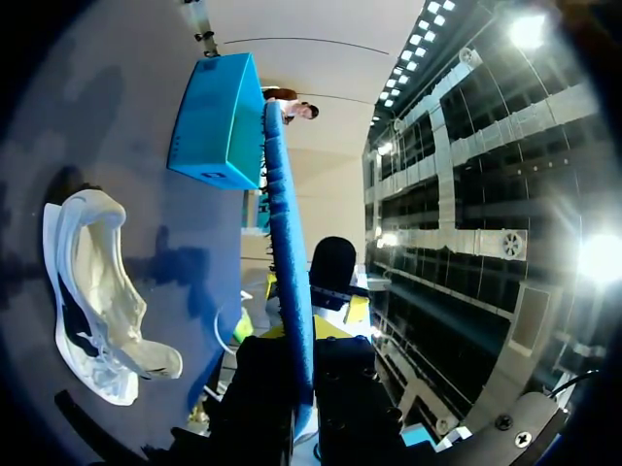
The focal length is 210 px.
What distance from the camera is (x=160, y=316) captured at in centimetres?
32.9

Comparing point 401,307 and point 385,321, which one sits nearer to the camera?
point 401,307

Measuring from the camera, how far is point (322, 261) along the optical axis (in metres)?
0.316

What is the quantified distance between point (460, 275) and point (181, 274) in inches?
184.26

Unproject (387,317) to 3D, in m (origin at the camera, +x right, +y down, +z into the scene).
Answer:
(2.434, 2.498, 5.749)

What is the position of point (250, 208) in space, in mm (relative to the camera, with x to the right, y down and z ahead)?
(-522, -263, 1757)

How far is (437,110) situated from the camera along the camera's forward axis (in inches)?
137.11

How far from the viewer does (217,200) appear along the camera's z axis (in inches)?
25.64

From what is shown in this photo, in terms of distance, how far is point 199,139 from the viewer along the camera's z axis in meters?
0.331

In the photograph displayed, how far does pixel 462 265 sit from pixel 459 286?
0.464m

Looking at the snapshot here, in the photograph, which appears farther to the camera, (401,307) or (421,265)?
(401,307)

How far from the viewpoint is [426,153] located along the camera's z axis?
424.3cm

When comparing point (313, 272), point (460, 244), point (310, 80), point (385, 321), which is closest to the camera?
point (313, 272)

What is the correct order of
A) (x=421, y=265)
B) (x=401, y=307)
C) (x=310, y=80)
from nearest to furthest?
(x=310, y=80), (x=421, y=265), (x=401, y=307)

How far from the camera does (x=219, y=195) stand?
66.8 centimetres

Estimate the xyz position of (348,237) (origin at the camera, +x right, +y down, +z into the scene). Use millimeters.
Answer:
(481, -7, 2497)

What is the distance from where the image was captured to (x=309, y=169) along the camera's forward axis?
256.2cm

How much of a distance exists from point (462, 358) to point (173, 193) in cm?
498.9

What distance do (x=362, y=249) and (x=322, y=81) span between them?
80.78 inches

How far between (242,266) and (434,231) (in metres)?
4.232

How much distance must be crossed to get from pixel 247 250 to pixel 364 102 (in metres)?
2.299

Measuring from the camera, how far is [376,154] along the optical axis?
6286 mm

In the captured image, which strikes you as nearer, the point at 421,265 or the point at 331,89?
the point at 331,89
